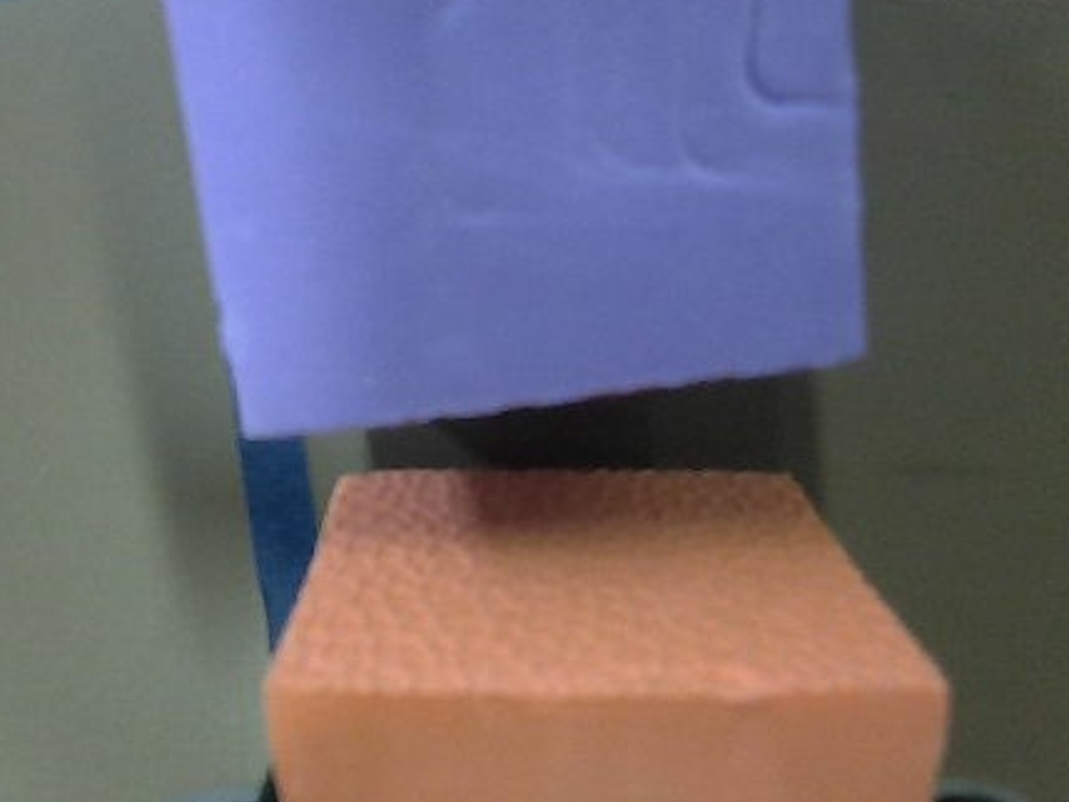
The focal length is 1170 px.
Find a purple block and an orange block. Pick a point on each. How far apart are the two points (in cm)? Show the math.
Purple block: pixel (522, 93), depth ≈ 10.3 cm
Orange block: pixel (609, 728), depth ≈ 9.6 cm
Difference in the image plane ≈ 5.5 cm
Depth difference = 10.3 - 9.6 = 0.7 cm
Straight-line distance = sqrt(difference in the image plane^2 + depth difference^2) = sqrt(5.5^2 + 0.7^2) = 5.5 cm
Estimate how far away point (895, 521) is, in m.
0.169
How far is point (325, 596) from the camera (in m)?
0.113
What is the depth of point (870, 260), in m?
0.163
